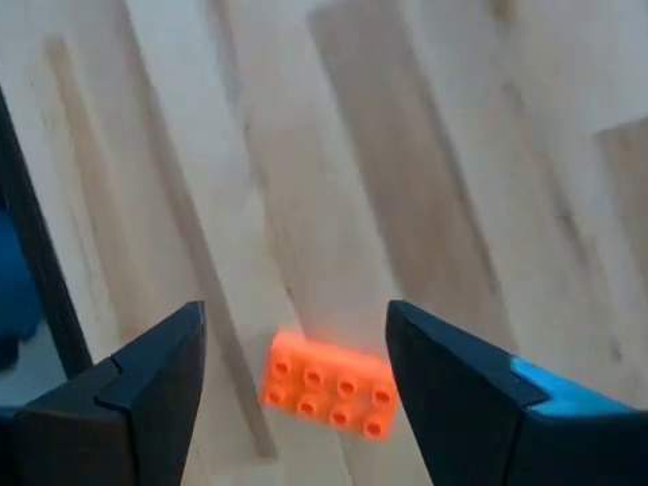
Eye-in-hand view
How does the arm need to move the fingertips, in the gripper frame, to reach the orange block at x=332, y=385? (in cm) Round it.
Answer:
2 right / 8 down / 7 forward
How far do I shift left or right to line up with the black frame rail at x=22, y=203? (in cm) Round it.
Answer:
16 left
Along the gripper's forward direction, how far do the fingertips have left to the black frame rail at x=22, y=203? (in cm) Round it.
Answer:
16
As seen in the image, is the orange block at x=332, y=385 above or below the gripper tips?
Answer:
below
